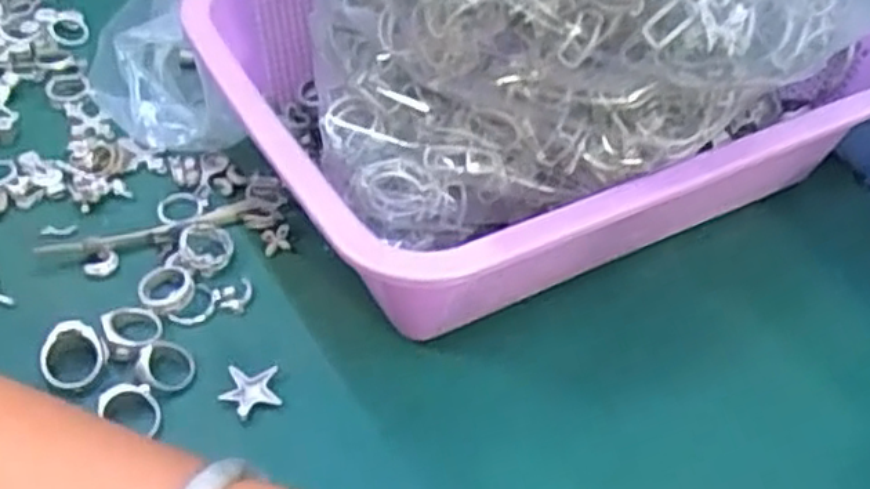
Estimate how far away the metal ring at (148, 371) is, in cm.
36.8
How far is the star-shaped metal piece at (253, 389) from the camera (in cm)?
36.8
